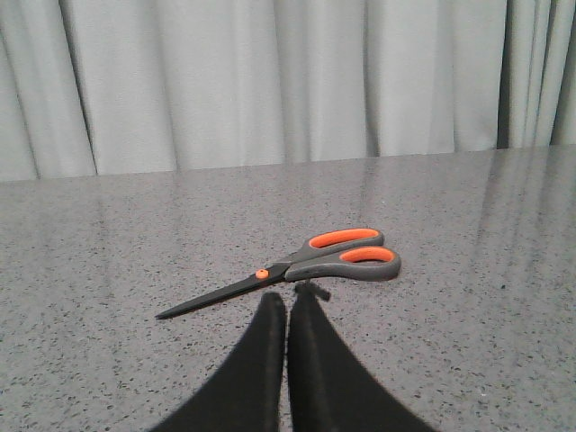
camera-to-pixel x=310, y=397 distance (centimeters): 7
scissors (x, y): x=306, y=268
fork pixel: Not in the image.
